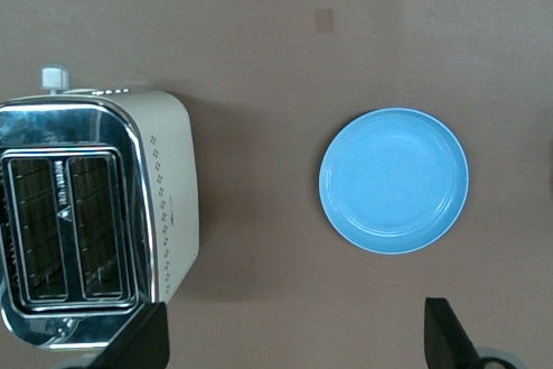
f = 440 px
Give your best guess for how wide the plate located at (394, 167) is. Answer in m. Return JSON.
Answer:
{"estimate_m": 0.199}
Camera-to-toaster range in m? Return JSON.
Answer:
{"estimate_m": 0.401}
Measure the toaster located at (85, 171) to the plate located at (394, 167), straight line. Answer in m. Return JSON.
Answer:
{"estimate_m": 0.365}
